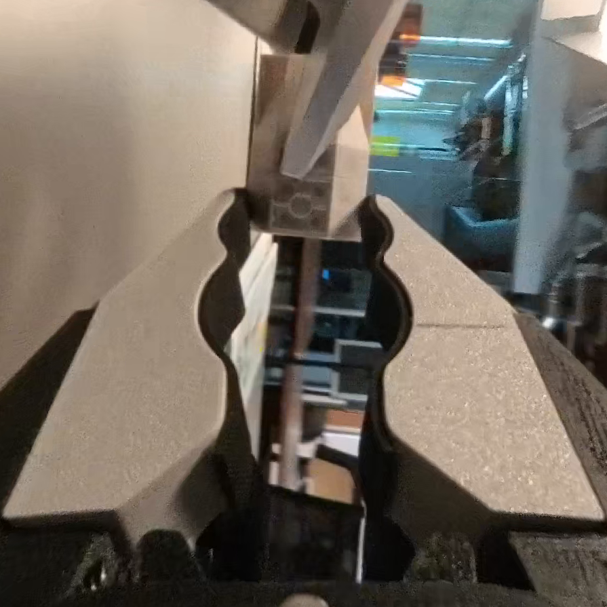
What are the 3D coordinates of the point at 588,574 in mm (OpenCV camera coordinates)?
(30, 28, 61)

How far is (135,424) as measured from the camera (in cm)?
7.7

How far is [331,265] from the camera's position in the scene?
131.52 inches

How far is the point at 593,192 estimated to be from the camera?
4.83m

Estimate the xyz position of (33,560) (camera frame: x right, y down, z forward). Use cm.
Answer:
(-2.9, 2.7, 6.3)

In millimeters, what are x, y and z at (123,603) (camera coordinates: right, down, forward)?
(-17, 28, 55)

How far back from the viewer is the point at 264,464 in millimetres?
2336

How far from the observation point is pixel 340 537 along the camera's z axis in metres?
2.00

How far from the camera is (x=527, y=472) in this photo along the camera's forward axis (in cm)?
7.0

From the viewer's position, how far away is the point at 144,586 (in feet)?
0.19

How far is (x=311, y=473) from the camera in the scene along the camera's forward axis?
2730mm

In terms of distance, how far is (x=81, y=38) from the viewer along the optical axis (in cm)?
16.4
